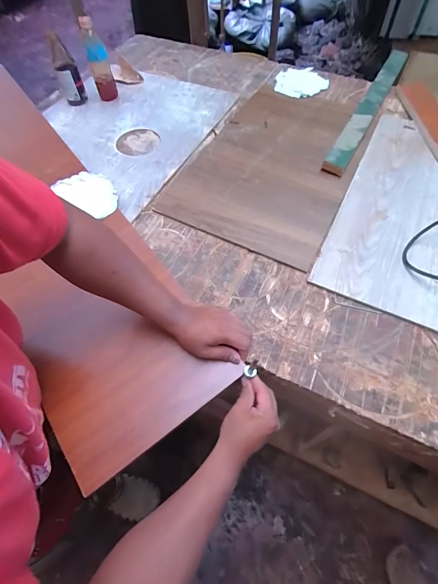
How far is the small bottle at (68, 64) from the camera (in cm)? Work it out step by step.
Endpoints: (52, 31), (78, 105)
Real size ≈ 21.5 cm
Apparent size = √((78 - 52)² + (105 - 31)²) = 78 px
Focal length ≈ 320 px
Depth = focal length · real size / apparent size = 320 · 21.5 / 78 = 88.2 cm
